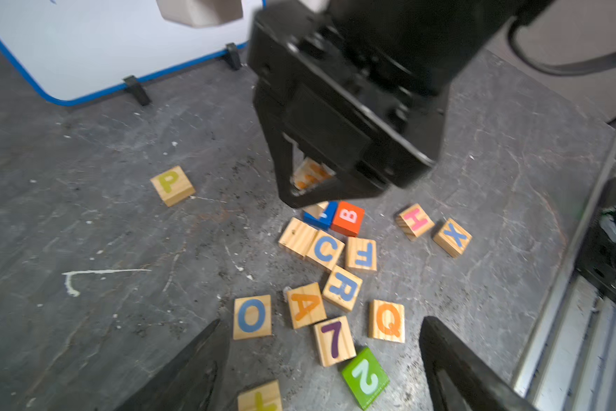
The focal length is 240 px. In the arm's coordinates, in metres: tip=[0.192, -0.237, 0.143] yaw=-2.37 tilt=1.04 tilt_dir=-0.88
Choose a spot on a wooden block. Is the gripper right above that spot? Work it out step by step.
Wooden block: pixel (174, 188)
Spot straight below the gripper: (305, 349)
Offset right in the image ≈ -0.142 m
Offset up in the image ≈ 0.134 m
Image right, in the arm's axes = (cos(yaw), sin(yaw)) = (cos(-2.37), sin(-2.37)) = (-0.717, -0.697)
Image up, in the arm's axes = (-sin(yaw), cos(yaw)) = (0.697, -0.717)
Move = offset right * image right + offset up * image up = -0.142 * (-0.717, -0.697) + 0.134 * (0.697, -0.717) = (0.195, 0.003) m
Target = tip + move = (0.192, -0.237) + (0.195, 0.003) = (0.387, -0.234) m
Length of the move = sqrt(0.195^2 + 0.003^2) = 0.195 m
Lined up (within 0.02 m)? 0.195 >= 0.02, so no
